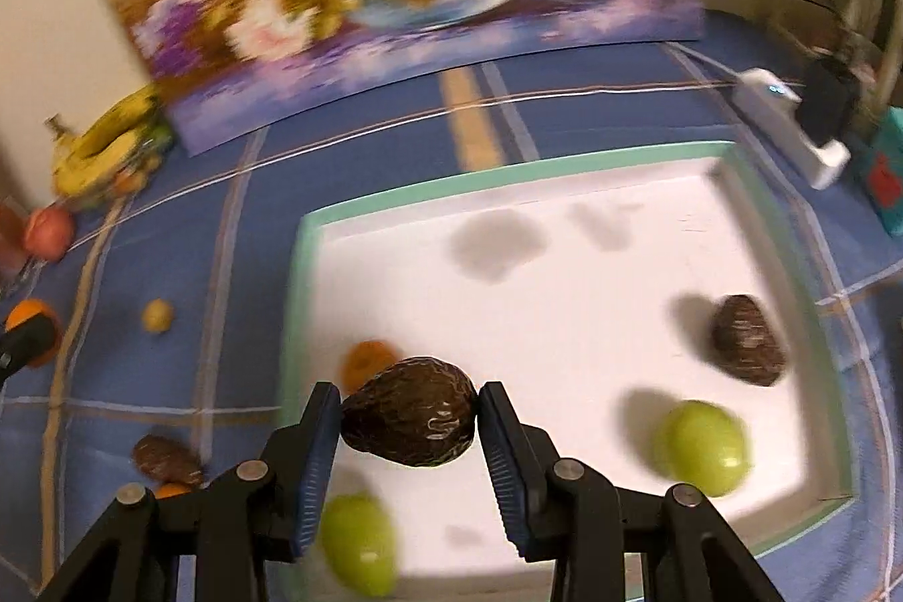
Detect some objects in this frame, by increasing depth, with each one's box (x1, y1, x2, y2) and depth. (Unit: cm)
- green apple: [654, 400, 750, 498]; 12.9 cm
- green apple: [320, 494, 397, 597]; 15.4 cm
- orange fruit: [340, 340, 400, 395]; 19.9 cm
- small yellow fruit: [142, 299, 175, 334]; 28.0 cm
- yellow banana: [72, 85, 157, 159]; 36.0 cm
- yellow banana: [53, 129, 142, 197]; 38.9 cm

